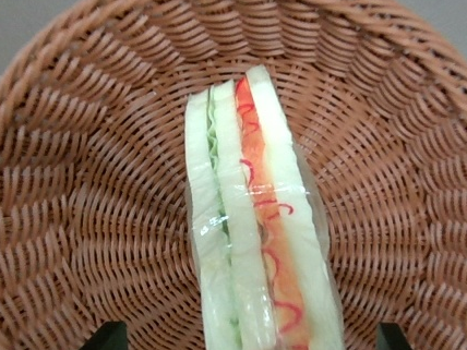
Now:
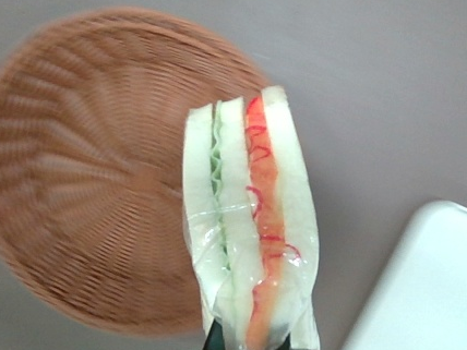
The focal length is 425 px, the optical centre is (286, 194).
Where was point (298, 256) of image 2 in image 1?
moved
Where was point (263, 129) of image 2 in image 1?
moved
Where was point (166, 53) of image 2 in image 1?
[315, 51]
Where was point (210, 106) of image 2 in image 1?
moved
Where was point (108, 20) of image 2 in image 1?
out of view
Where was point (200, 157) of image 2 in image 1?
moved
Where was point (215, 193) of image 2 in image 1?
moved
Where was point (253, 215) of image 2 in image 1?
moved
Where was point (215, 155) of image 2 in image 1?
moved
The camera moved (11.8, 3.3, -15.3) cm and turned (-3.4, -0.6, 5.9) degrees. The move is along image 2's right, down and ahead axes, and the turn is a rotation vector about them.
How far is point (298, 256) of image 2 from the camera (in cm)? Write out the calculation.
Same point in image 1: it moved, so can't triangulate
Depth by eye ≈ 13.5 cm
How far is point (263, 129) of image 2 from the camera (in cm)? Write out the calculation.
Same point in image 1: it moved, so can't triangulate
Depth by eye ≈ 15.5 cm
